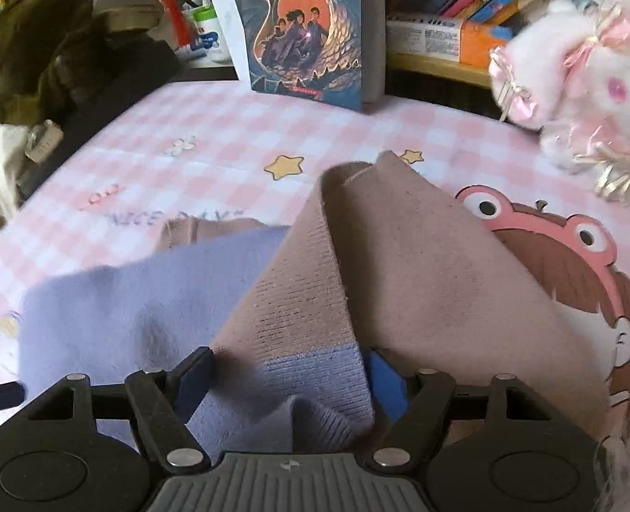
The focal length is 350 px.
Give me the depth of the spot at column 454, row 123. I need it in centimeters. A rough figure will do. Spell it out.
Thirty-one centimetres
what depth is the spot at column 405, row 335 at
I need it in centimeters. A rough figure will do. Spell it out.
Fourteen centimetres
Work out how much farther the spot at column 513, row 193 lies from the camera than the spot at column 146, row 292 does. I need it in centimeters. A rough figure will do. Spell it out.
Five centimetres
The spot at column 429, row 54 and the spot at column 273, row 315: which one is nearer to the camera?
The spot at column 273, row 315
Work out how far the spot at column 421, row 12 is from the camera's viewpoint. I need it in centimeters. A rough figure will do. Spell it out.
Thirty-three centimetres
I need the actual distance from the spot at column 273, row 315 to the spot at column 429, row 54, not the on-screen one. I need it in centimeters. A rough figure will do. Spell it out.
Thirty-four centimetres
